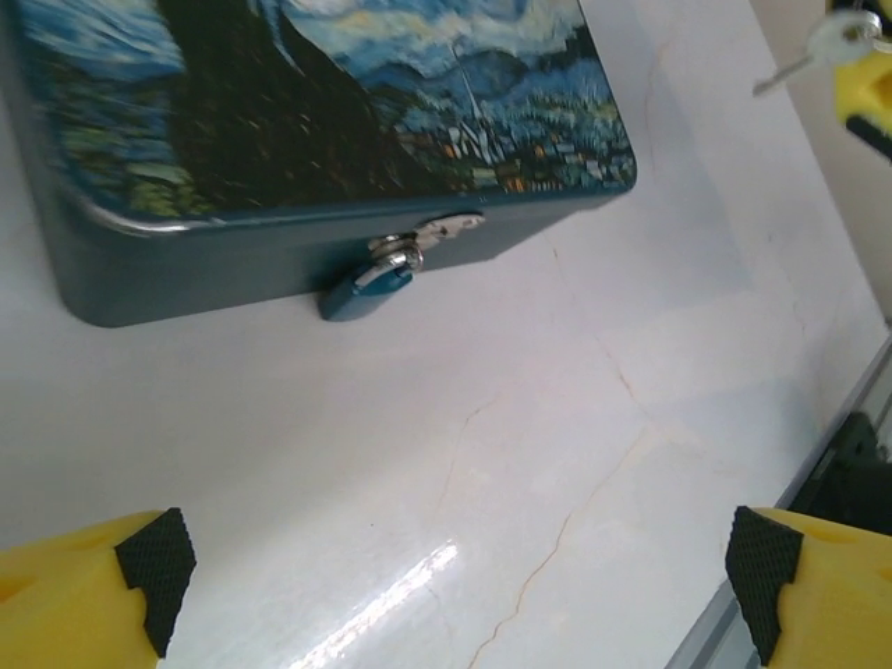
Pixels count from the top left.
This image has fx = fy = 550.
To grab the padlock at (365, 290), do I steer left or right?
left

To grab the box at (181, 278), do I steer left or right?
left

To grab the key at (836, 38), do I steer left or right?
right

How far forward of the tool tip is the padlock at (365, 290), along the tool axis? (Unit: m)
Approximately 0.092 m.

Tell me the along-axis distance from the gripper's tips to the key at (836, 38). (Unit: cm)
Roughly 7.8 cm ahead of the tips.

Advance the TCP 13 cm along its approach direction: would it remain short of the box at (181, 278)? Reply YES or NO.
NO

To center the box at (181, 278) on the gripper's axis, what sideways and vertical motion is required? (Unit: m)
It's 0.065 m left and 0.027 m up.

